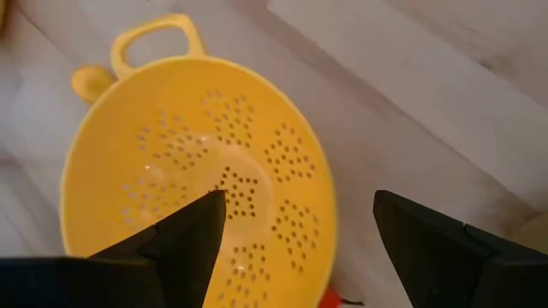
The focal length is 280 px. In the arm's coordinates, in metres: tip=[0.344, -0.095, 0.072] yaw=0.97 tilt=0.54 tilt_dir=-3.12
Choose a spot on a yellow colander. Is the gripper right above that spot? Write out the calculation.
Yellow colander: pixel (193, 129)
Where the gripper would land: (316, 199)
Gap right in the image ≈ -0.085 m
Gap up in the image ≈ 0.044 m
Image right, in the arm's axes = (cos(yaw), sin(yaw)) = (cos(0.97), sin(0.97)) = (0.565, 0.825)
Image up, in the arm's axes = (-sin(yaw), cos(yaw)) = (-0.825, 0.565)
Move = gap right × image right + gap up × image up = -0.085 × (0.565, 0.825) + 0.044 × (-0.825, 0.565) = (-0.084, -0.045) m
New position = tip + move = (0.344, -0.095) + (-0.084, -0.045) = (0.260, -0.140) m
Distance to move = √((-0.084)² + (-0.045)²) = 0.095 m
Lined up (within 0.02 m)? 0.095 ≥ 0.02, so no
